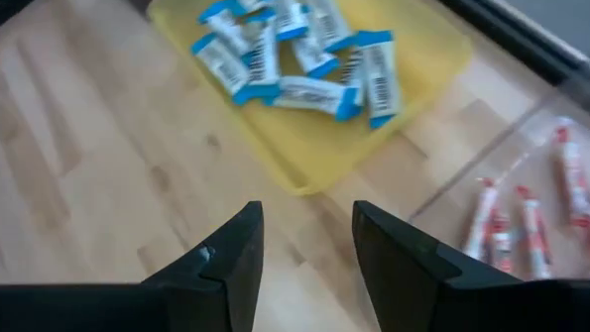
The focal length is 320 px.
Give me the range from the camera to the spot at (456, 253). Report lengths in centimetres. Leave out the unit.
7.1
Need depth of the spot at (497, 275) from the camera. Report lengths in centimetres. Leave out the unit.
6.2
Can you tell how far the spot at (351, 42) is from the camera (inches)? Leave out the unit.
12.8
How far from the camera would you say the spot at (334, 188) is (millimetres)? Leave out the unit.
302
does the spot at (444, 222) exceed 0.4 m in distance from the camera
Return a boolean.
false
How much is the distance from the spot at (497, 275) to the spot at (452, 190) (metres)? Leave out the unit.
0.243
